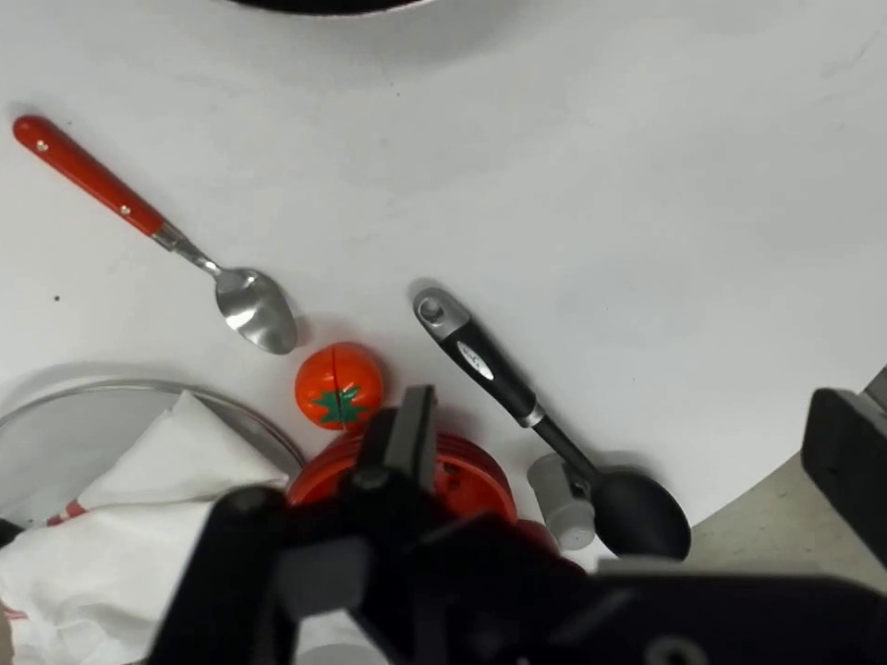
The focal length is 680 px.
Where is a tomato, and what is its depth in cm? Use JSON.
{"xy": [339, 380], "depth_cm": 43.8}
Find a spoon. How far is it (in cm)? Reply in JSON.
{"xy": [253, 306], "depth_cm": 43.1}
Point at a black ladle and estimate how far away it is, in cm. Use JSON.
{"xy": [643, 527], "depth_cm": 53.2}
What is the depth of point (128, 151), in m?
0.377
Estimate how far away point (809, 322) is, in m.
0.519
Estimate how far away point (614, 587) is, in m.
0.085
